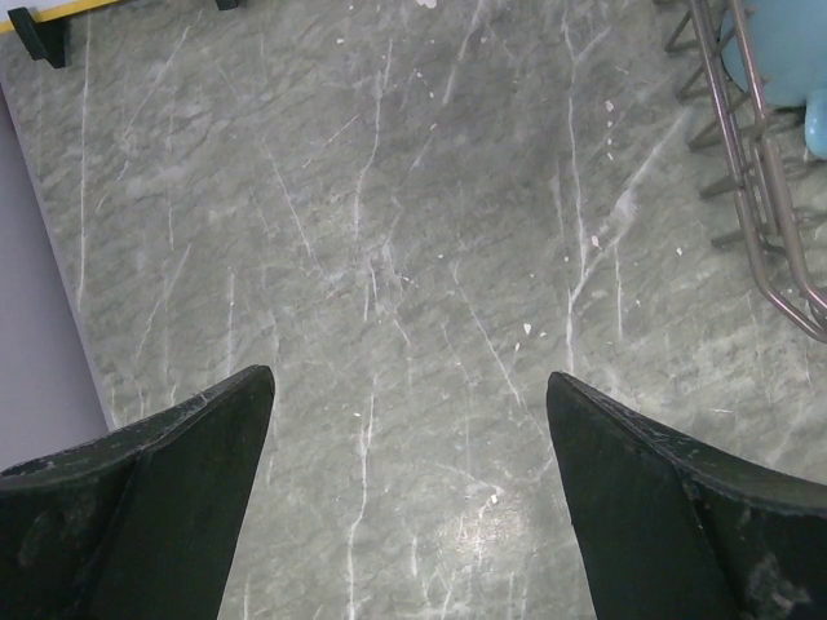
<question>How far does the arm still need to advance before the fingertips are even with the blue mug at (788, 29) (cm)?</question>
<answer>17 cm</answer>
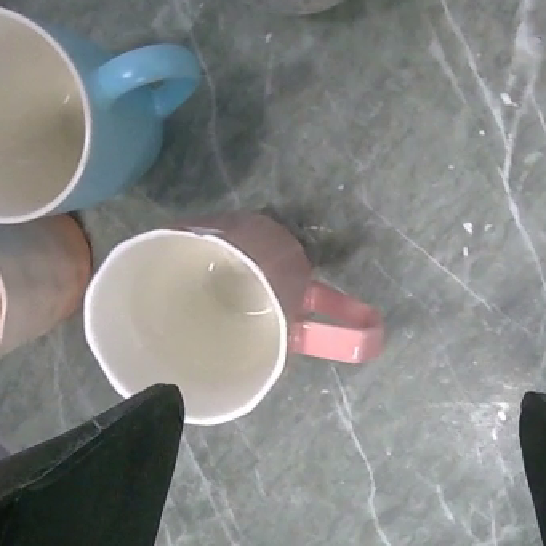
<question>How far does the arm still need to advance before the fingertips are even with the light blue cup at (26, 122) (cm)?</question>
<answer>20 cm</answer>
